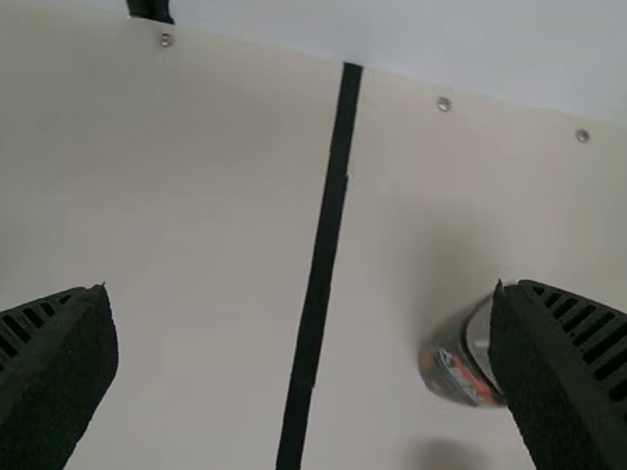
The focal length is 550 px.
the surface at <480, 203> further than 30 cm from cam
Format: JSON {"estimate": true}
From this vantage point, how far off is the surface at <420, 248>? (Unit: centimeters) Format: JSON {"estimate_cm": 46}
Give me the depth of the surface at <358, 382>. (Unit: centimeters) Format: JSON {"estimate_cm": 42}
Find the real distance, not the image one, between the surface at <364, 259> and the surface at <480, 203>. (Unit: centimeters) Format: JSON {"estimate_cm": 12}
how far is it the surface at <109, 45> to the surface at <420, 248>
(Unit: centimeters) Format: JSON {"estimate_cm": 32}
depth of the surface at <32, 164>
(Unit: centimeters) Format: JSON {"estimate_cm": 45}
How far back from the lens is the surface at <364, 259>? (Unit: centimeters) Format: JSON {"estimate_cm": 45}
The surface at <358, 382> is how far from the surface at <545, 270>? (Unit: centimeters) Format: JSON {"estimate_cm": 19}
